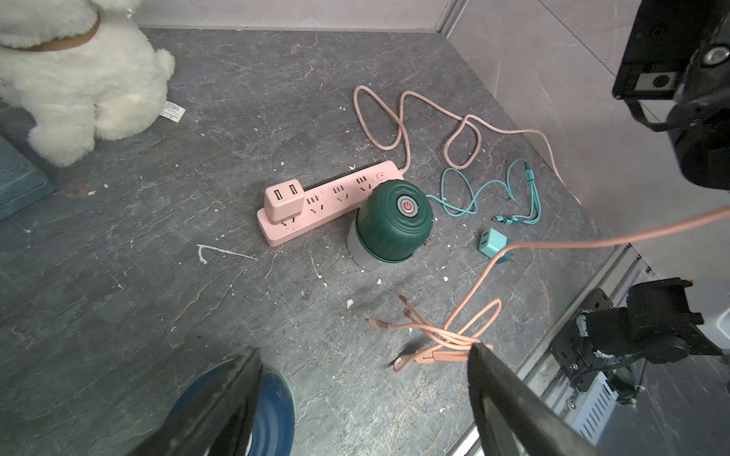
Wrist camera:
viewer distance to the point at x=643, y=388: 424 mm
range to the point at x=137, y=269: 274 mm
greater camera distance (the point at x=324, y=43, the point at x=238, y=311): The point at x=324, y=43
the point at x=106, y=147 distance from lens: 316 mm
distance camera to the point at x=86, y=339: 238 mm
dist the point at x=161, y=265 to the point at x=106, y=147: 165 mm
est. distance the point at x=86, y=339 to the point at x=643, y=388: 763 mm
